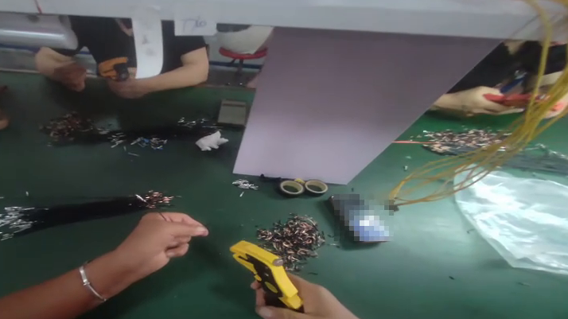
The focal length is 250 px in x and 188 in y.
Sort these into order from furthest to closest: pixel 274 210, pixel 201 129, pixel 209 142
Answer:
pixel 201 129 → pixel 209 142 → pixel 274 210

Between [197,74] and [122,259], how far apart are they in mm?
793

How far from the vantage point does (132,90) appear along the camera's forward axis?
0.636m

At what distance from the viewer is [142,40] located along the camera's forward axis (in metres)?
0.229

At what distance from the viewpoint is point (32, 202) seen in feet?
1.110

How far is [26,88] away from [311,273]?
3.397ft

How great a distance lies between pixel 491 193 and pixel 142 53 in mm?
722

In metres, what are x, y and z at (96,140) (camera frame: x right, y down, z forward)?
(-0.425, -0.074, 0.513)

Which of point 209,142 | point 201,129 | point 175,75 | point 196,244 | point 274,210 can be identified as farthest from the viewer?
point 175,75

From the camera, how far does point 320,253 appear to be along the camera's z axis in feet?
1.408

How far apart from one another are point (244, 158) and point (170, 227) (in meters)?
0.269

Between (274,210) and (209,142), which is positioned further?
(209,142)

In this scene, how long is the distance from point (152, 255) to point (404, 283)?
1.291ft

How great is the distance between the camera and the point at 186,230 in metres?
0.276

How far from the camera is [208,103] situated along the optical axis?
31.80 inches

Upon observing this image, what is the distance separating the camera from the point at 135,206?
399mm

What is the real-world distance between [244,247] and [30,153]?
0.558m

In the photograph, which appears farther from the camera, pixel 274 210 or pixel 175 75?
pixel 175 75

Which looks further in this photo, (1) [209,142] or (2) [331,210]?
(1) [209,142]

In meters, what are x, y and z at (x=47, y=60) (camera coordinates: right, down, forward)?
(-0.686, -0.409, 0.667)

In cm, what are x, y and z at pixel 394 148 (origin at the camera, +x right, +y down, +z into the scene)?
(24.7, -2.4, 76.5)

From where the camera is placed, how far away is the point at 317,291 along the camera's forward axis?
0.880 ft

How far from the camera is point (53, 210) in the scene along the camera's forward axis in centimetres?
33.6
